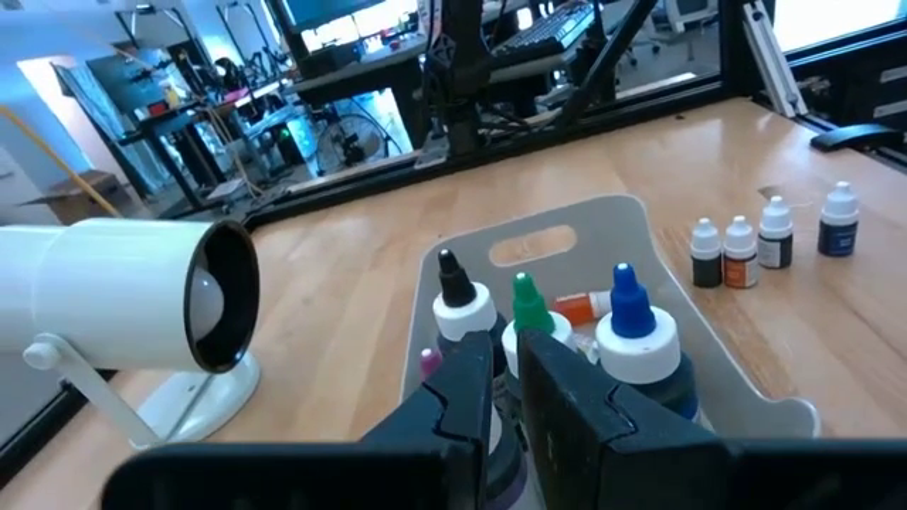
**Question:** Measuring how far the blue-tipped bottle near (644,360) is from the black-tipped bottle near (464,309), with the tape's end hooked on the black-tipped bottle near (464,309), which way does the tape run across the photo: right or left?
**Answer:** right

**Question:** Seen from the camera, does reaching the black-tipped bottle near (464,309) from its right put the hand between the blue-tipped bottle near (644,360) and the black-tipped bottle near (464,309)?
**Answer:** yes

